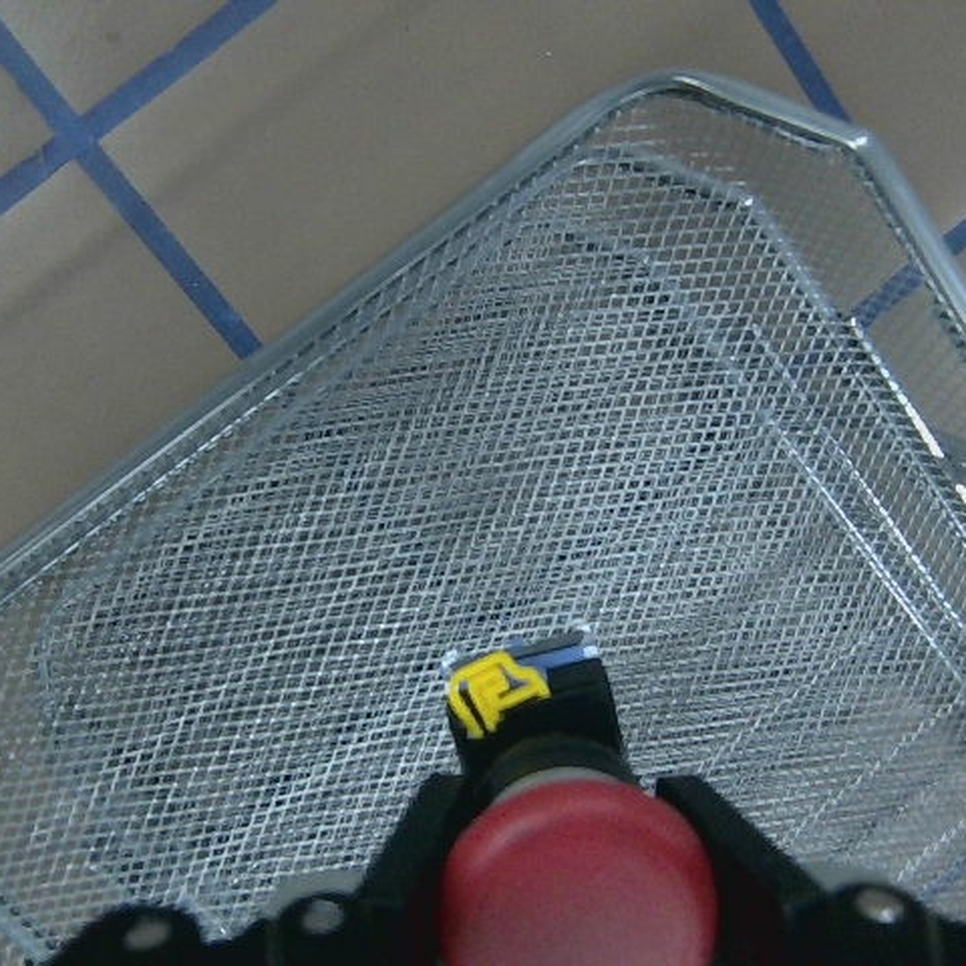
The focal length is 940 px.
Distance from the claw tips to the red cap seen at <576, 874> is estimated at 3 centimetres.
